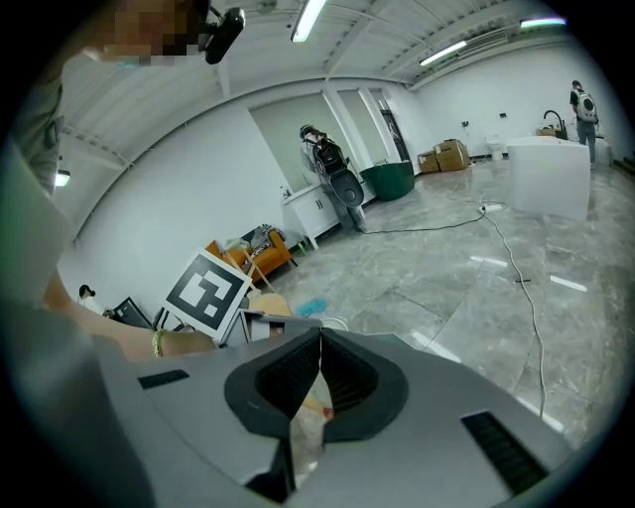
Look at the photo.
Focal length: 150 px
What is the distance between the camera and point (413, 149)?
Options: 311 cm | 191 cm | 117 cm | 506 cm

311 cm

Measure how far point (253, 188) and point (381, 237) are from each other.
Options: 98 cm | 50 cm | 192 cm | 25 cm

192 cm

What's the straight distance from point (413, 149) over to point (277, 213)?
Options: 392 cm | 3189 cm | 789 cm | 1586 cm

392 cm

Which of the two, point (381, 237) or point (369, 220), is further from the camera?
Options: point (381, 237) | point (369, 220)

point (369, 220)

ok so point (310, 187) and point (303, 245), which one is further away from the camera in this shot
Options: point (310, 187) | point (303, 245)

point (303, 245)

